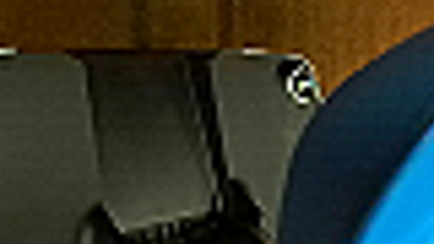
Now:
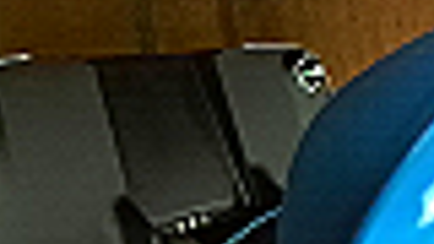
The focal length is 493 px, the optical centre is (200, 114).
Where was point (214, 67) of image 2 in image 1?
[208, 73]
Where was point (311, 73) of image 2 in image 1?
[305, 83]
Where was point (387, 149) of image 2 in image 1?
on the gripper
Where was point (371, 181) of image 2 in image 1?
on the gripper
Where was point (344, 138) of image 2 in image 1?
on the gripper
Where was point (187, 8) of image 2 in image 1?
out of view
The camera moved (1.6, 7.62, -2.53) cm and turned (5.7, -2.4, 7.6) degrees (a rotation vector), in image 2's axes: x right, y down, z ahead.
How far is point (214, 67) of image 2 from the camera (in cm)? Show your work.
Same point in image 1: (208, 73)
Lens distortion: small
Without the rotation = (208, 73) rotated by (-5.7, 2.4, -7.6) degrees = (226, 120)
Parallax in y = 120 - 67 = 53 px
Pixels from centre = 120 - 114 = 6 px
Depth = (focal length * move down - pixels from centre * move ahead) / parallax = (493 * 7.62 - 6 * (-2.53)) / 53 = (3756.66 - (-15.18)) / 53 = 3771.84 / 53 = 71.2 cm
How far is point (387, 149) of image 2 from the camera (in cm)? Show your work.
Same point in image 1: it moves with the camera, so can't triangulate
Depth ~ 10.4 cm
